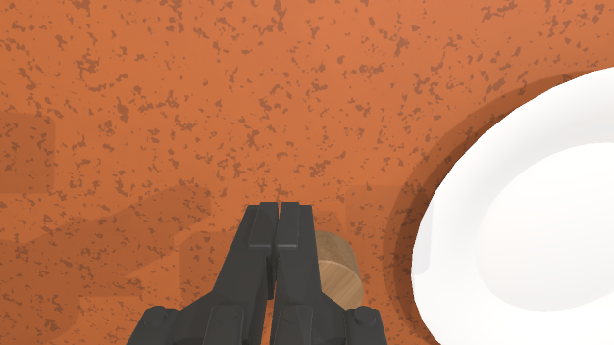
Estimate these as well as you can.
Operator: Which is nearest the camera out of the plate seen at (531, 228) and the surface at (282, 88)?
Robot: surface at (282, 88)
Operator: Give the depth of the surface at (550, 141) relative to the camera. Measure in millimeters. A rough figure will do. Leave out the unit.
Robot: 202
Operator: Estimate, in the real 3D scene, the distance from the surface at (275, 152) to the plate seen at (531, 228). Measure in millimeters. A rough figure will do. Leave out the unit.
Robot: 175
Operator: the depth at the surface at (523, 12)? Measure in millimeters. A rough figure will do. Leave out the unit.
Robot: 182
